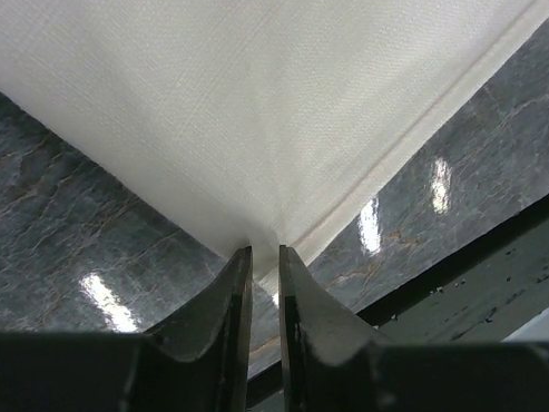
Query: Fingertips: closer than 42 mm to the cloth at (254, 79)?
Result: no
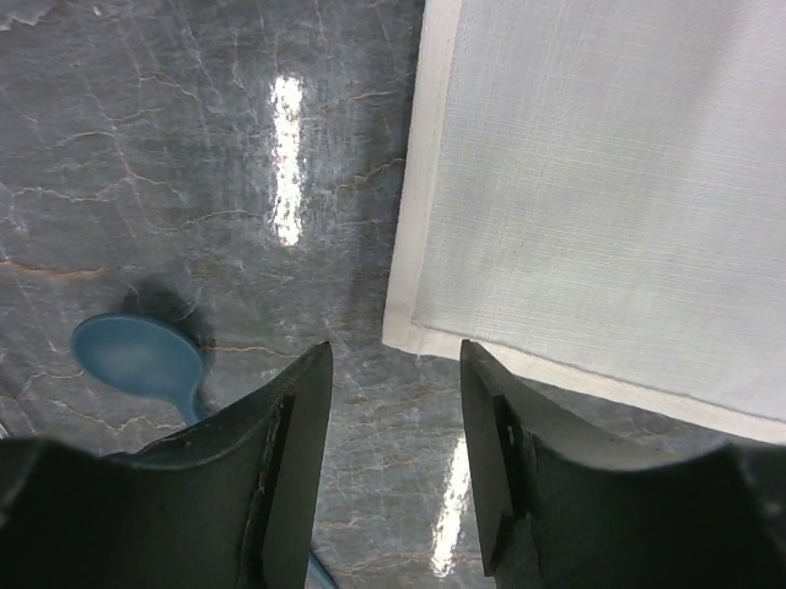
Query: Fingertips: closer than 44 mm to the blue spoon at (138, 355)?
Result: no
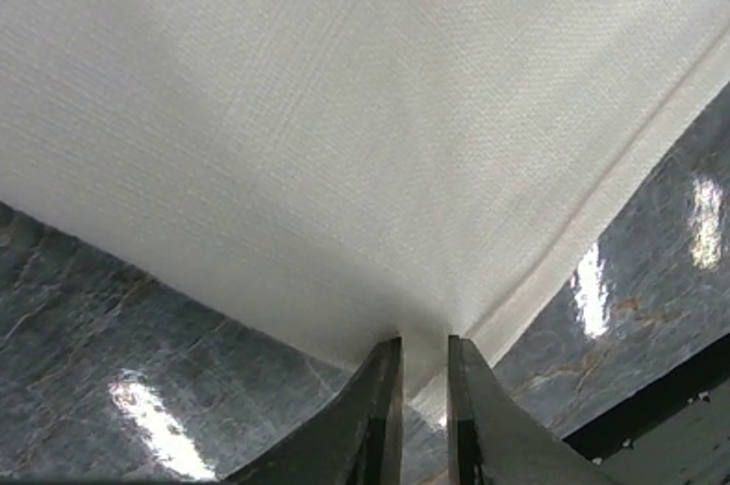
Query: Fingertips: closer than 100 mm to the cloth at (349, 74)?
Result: yes
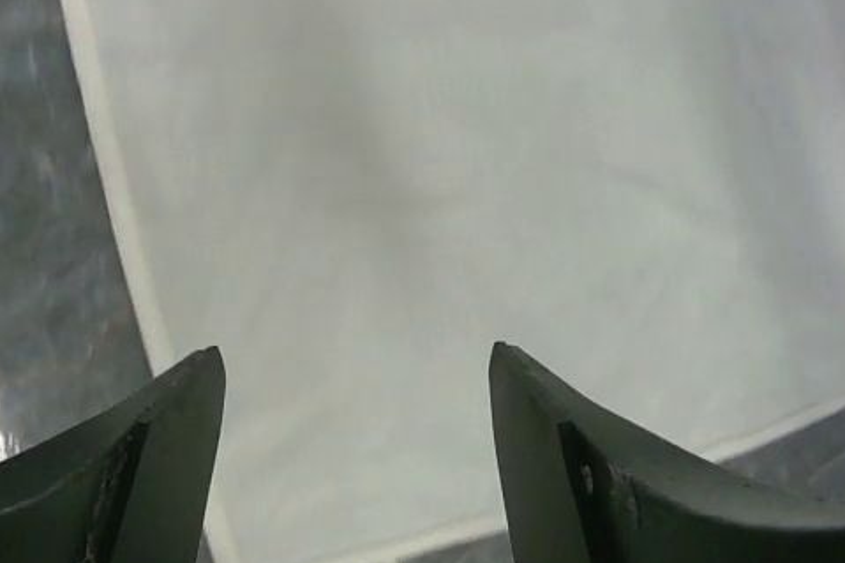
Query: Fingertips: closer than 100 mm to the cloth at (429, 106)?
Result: no
